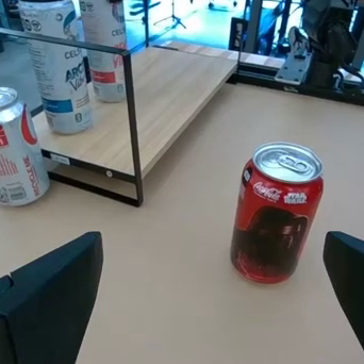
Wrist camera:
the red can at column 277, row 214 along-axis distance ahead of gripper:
15 cm
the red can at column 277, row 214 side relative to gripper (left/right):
right
